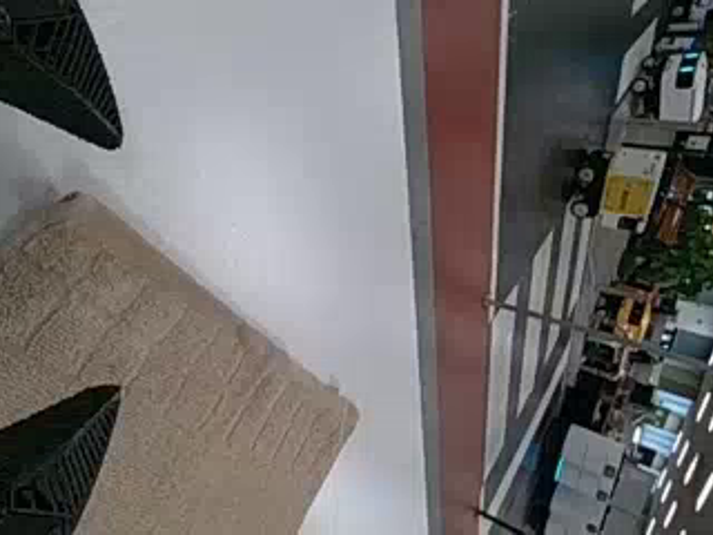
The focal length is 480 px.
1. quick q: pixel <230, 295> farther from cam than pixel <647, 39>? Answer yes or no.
no
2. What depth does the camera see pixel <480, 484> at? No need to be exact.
about 4.9 m
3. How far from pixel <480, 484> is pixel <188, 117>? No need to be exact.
about 5.3 m
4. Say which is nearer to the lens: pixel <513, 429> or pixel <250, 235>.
pixel <250, 235>
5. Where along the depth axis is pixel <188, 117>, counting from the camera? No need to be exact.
about 0.2 m
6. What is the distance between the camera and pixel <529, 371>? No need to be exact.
about 5.5 m
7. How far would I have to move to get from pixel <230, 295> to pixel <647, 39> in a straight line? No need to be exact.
about 7.9 m
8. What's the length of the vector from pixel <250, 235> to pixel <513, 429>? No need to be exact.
about 5.9 m
